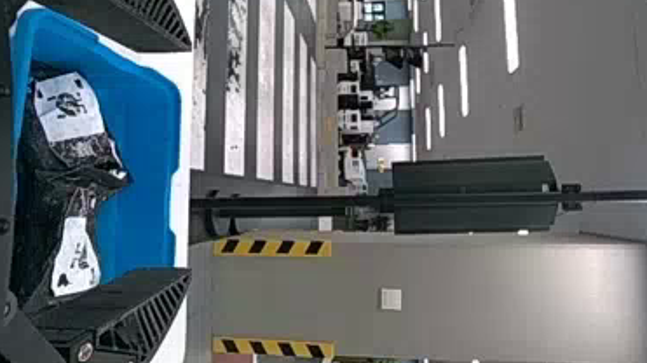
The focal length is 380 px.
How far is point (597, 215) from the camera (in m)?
2.750
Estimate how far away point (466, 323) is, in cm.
227.0
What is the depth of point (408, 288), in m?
2.336
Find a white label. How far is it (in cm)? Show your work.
Position in the image: (67, 102)
Edges: (59, 78), (75, 137)
Span in pixels = sqrt((75 - 59)**2 + (137 - 78)**2) = 61 px
Physical span ~ 6.2 cm
Distance = focal length * physical span / span in pixels = 380 * 6.2 / 61 = 38.6 cm
